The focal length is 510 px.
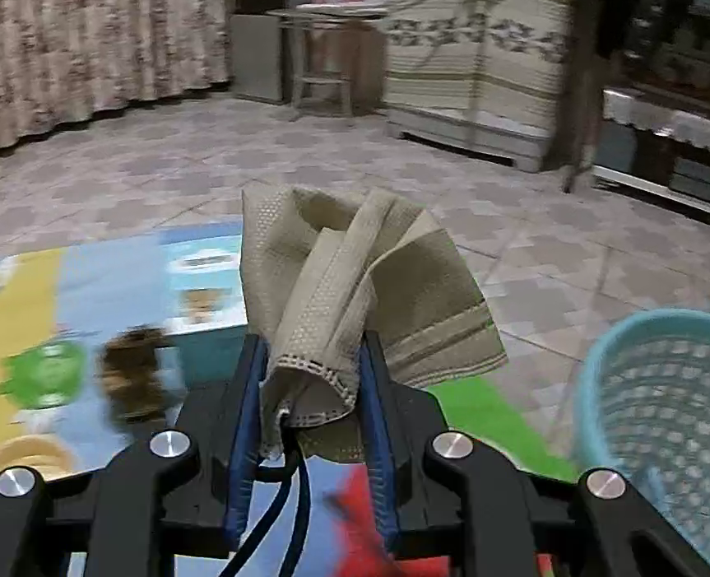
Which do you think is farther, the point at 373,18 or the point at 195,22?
the point at 195,22

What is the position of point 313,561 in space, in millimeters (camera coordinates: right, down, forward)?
(-17, 132, 219)

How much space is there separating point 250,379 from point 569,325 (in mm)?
1213

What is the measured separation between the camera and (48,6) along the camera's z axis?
179.5 cm

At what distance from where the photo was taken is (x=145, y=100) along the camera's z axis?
2493 millimetres

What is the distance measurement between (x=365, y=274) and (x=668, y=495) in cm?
48.7

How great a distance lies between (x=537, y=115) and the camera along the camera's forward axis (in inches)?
73.47

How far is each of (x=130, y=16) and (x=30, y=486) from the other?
2801 millimetres

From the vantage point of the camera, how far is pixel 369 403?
0.095m

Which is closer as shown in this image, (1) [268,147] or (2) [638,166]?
(2) [638,166]

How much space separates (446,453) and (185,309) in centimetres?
25.1

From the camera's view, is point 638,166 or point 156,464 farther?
point 638,166

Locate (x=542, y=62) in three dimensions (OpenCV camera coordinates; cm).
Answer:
(74.7, -84.8, 173.6)

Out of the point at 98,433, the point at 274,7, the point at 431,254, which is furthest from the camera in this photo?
the point at 274,7

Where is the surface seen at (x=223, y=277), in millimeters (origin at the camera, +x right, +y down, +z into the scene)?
(-86, -6, 328)

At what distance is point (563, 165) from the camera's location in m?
2.099

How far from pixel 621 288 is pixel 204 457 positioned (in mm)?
1470

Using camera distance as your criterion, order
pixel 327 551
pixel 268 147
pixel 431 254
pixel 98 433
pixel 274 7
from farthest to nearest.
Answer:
1. pixel 274 7
2. pixel 268 147
3. pixel 98 433
4. pixel 327 551
5. pixel 431 254

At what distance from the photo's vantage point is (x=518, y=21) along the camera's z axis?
1.697 metres

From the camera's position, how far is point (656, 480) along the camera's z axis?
0.421m

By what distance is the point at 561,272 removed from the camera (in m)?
1.376

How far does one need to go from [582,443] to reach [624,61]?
68.75 inches

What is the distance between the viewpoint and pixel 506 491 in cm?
6.9
